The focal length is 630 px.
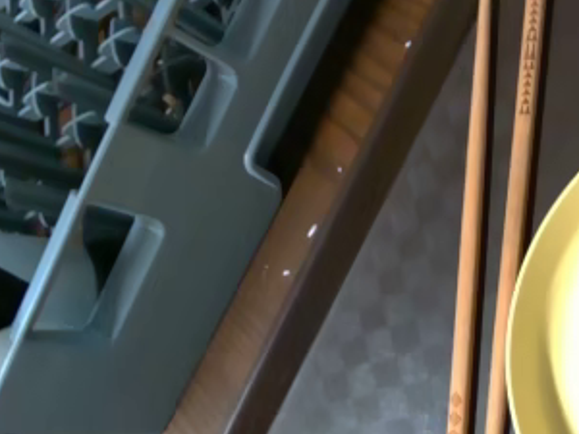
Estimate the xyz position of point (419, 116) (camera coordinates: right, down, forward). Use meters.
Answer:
(0.057, -0.044, 0.275)

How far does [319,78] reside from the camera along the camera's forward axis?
0.30m

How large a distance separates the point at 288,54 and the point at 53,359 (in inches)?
6.42

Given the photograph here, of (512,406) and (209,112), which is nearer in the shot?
(512,406)

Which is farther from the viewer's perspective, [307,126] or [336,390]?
[307,126]

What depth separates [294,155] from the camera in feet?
1.03

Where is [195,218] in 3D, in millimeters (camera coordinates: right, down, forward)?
(-41, 1, 279)

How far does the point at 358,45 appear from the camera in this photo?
30.2 centimetres

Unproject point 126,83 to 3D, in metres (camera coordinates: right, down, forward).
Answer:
(-0.059, -0.048, 0.237)

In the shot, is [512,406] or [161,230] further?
[161,230]

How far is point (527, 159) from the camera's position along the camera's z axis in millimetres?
240

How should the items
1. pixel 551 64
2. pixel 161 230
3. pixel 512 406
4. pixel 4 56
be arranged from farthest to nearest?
1. pixel 4 56
2. pixel 161 230
3. pixel 551 64
4. pixel 512 406

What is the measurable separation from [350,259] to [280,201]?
50 millimetres

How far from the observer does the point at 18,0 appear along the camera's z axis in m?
0.47

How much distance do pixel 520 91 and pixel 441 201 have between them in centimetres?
5.3

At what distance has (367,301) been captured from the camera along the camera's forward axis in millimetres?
271

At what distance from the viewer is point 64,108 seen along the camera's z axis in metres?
0.41

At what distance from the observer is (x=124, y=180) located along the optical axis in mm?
247

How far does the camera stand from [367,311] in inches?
10.64

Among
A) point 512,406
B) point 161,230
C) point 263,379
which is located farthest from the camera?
point 263,379

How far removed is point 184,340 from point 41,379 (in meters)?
0.07

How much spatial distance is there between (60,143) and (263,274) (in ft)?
0.57

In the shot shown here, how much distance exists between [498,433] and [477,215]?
0.276 feet
